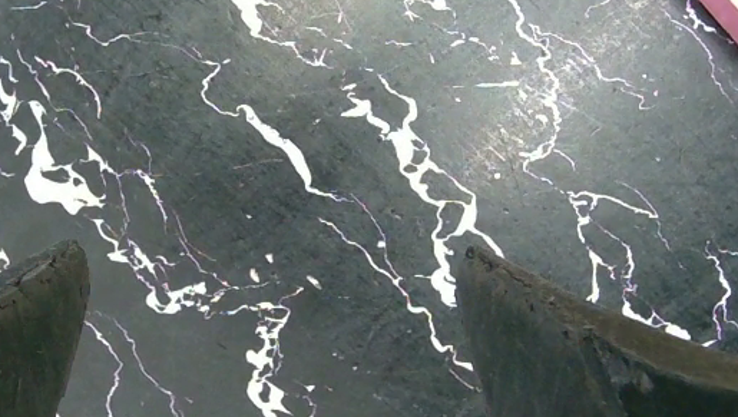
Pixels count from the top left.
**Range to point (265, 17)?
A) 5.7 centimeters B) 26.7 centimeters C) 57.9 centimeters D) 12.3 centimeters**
B) 26.7 centimeters

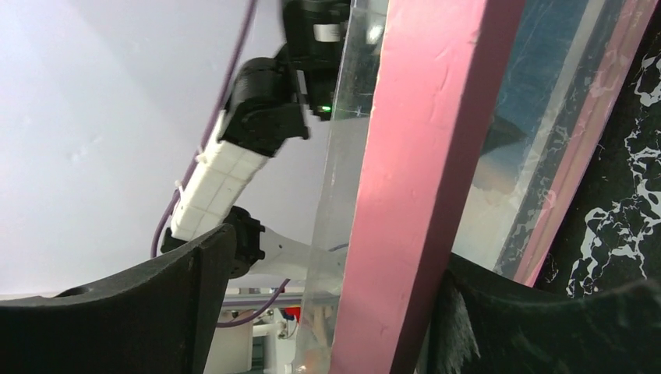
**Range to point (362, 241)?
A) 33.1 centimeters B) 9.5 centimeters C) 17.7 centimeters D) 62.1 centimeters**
B) 9.5 centimeters

